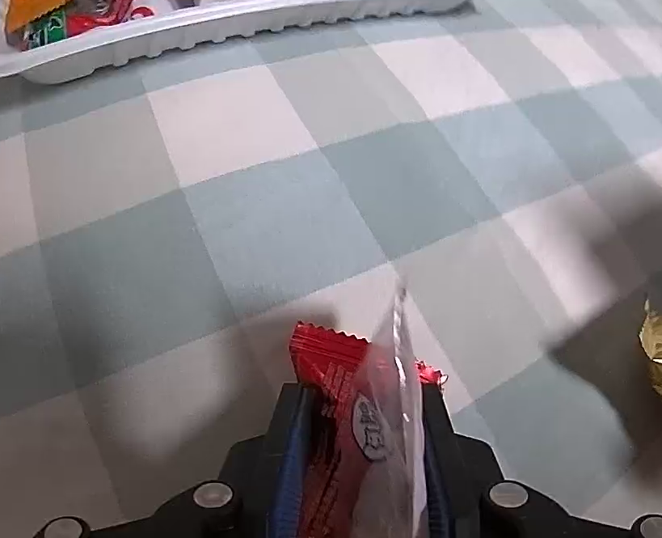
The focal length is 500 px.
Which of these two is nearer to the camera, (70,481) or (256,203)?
(70,481)

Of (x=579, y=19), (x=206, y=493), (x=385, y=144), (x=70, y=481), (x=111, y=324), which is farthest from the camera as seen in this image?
(x=579, y=19)

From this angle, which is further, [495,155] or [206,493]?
[495,155]

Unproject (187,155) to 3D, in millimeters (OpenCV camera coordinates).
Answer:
(-53, -41, 175)

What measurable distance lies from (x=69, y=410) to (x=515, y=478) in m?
0.135

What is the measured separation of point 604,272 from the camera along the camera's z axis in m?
0.183

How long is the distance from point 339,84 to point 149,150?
8.6 centimetres

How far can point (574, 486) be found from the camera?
0.138m

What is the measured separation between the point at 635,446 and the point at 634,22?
350mm

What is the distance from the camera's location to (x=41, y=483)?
4.50 inches

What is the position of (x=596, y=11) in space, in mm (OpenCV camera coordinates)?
(201, -200, 309)

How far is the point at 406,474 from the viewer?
0.092 meters

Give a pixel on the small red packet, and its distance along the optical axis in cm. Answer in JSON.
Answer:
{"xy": [330, 443], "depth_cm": 11.6}

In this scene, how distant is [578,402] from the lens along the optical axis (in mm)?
153

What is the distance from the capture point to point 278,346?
14.7 cm

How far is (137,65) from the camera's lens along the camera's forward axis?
0.194 meters

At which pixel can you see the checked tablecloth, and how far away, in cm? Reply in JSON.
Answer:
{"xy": [212, 239], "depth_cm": 16.0}

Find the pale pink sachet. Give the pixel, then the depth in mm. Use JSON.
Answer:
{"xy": [398, 531], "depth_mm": 90}

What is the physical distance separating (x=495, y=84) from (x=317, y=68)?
0.296ft

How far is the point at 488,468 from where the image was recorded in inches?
3.39
